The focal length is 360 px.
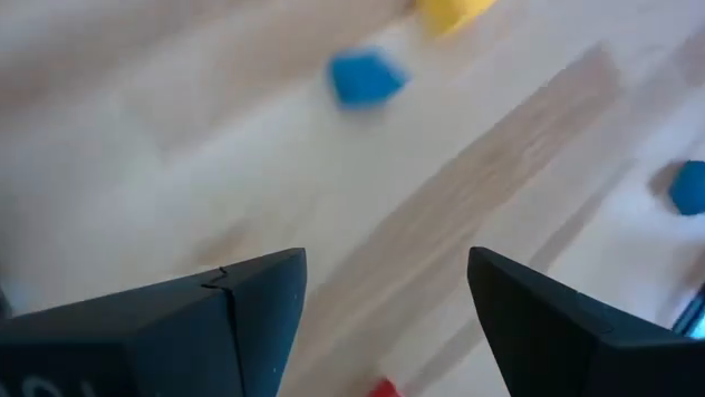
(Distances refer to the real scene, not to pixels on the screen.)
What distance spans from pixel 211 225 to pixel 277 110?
6.8 cm

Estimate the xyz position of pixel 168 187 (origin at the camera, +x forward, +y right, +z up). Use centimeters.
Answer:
(17.4, -8.8, 0.5)

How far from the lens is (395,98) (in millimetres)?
216

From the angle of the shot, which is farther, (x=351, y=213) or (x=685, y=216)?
(x=685, y=216)

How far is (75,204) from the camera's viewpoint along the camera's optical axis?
161 millimetres

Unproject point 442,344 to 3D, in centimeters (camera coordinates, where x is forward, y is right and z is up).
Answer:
(22.7, 5.7, -9.2)

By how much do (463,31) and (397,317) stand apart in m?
0.185

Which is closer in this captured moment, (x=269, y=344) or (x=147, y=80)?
(x=269, y=344)

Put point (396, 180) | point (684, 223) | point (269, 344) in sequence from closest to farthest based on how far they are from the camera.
point (269, 344), point (396, 180), point (684, 223)

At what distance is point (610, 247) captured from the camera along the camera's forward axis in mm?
279

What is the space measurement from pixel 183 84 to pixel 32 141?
0.220 ft

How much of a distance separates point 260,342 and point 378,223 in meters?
0.146

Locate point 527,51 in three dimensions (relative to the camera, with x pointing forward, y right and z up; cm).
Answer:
(25.0, 12.2, 10.2)

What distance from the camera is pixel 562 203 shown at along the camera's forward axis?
0.859 feet

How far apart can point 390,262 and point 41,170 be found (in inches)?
6.92

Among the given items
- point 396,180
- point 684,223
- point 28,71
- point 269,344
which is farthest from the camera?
point 684,223

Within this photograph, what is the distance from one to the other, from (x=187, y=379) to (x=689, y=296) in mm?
419

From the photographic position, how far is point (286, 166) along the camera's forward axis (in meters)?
0.194

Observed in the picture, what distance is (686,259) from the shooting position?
31.0 cm

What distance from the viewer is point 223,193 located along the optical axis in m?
0.183

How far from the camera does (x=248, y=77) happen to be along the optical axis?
7.36 inches

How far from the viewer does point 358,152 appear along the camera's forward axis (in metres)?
0.208
